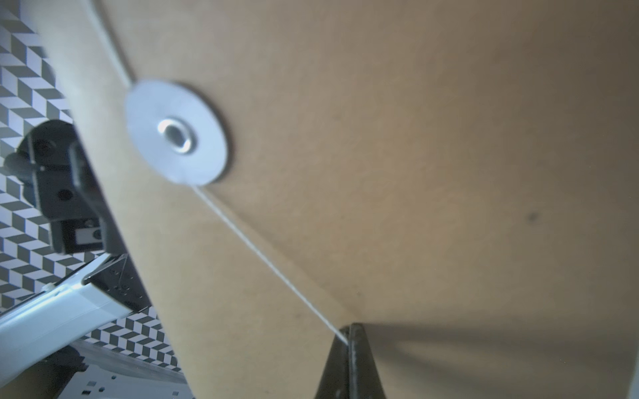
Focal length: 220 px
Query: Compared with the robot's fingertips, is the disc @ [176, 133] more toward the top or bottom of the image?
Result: The disc @ [176, 133] is closer to the top edge than the robot's fingertips.
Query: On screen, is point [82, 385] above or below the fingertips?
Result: Point [82, 385] appears below the fingertips in the photo.
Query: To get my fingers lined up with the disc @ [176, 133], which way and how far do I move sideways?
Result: 50mm left, roughly.
